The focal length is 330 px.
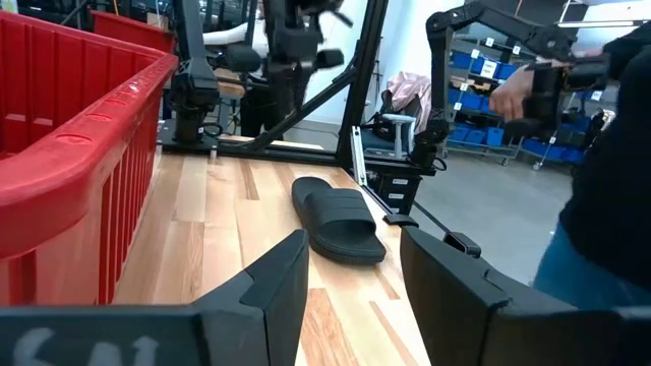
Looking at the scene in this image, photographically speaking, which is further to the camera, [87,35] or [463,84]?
[463,84]

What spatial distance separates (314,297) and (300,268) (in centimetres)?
30.5

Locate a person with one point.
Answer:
[610, 153]

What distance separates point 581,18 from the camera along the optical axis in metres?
4.717

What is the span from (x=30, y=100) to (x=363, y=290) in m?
0.564

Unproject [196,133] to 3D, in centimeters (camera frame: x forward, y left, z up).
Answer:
(71.4, 28.6, 11.5)

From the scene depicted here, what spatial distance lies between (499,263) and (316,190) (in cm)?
238.7

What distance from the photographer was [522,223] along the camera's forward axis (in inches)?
129.83

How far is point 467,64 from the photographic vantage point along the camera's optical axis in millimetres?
5433

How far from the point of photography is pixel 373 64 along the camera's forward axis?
2.541ft

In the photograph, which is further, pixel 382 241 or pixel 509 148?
pixel 509 148

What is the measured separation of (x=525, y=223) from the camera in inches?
130.61

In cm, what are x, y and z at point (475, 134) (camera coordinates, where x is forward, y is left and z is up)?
(546.5, -245.3, 86.3)

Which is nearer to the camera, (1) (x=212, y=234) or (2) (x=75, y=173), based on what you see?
(2) (x=75, y=173)

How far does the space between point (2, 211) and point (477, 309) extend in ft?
0.319

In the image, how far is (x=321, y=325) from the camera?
1.091 feet

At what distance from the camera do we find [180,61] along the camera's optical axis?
660 millimetres

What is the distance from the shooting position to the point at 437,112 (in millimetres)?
872
